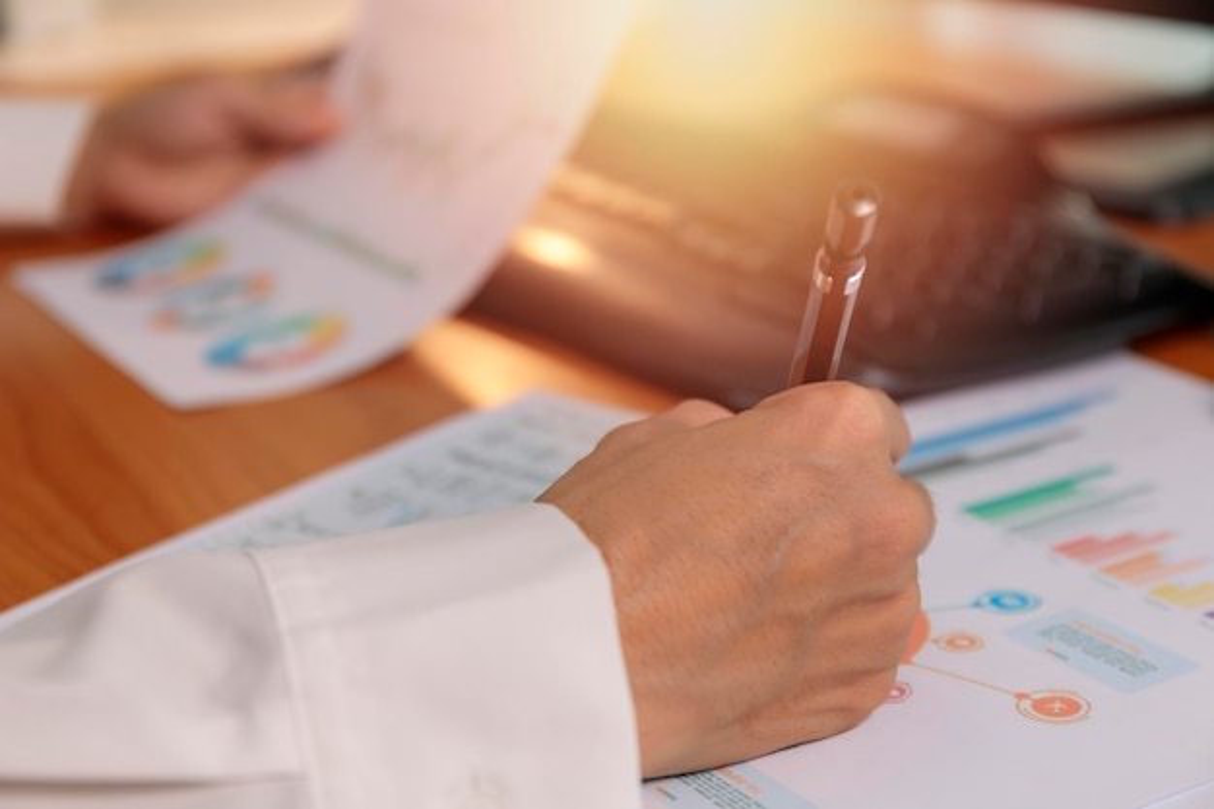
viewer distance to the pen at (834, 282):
55.1 cm
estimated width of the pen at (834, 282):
1.1 cm
